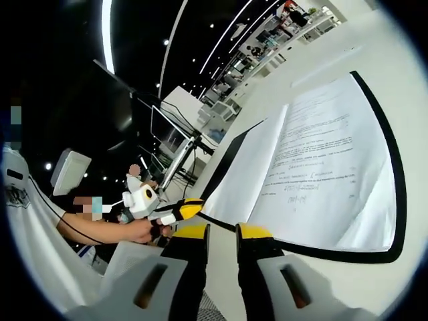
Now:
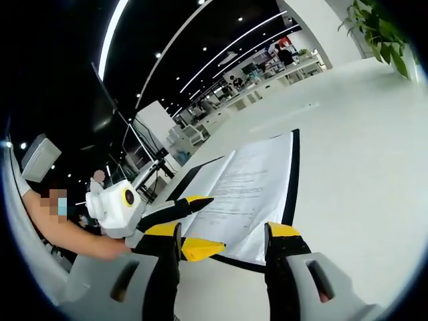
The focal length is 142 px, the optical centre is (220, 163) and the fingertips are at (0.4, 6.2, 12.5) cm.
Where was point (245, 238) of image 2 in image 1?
[358, 216]
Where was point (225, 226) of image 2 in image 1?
[318, 200]
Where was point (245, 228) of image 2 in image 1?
[351, 199]
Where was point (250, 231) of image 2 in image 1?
[362, 202]
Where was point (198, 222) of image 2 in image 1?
[267, 200]
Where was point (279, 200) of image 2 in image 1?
[385, 151]
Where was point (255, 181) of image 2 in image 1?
[337, 130]
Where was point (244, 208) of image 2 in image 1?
[338, 169]
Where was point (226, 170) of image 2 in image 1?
[285, 126]
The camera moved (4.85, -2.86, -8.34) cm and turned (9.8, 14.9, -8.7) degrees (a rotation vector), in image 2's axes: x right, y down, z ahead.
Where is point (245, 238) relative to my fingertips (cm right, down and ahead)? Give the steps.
Same point in image 1: (358, 216)
Lens distortion: too large to triangulate
Estimated depth ≈ 16.2 cm
Right of the camera ≈ 3.2 cm
Down from the camera ≈ 9.6 cm
Offset = (right, down, depth) − fingertips = (3.2, 9.6, 16.2) − (0.4, 6.2, 12.5) = (2.8, 3.4, 3.7) cm
Between the fingers? no
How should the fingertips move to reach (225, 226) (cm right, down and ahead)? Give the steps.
Same point in image 1: (318, 200)
Lens distortion: too large to triangulate
Estimated depth ≈ 20.4 cm
Right of the camera ≈ 0.9 cm
Down from the camera ≈ 9.7 cm
Offset = (right, down, depth) − fingertips = (0.9, 9.7, 20.4) − (0.4, 6.2, 12.5) = (0.5, 3.5, 7.9) cm
Between the fingers? no
